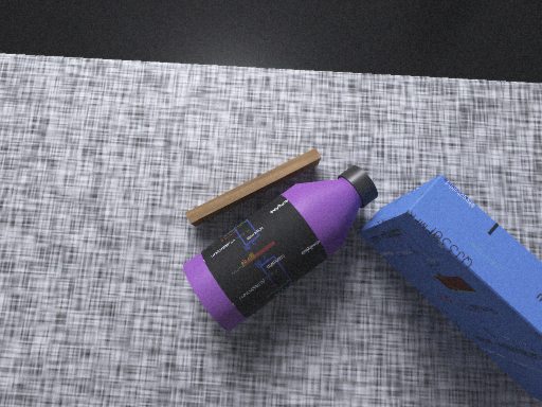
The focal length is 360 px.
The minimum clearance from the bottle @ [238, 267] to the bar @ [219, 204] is 12 millimeters.
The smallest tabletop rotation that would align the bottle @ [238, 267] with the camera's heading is 54°.
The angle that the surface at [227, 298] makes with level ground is 19°.
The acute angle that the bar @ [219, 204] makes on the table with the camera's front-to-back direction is 63°.
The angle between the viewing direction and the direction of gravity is 10°.
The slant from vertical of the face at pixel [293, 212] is 69°.
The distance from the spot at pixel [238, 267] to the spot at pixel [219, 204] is 63 millimeters.
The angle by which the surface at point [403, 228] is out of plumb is 0°.
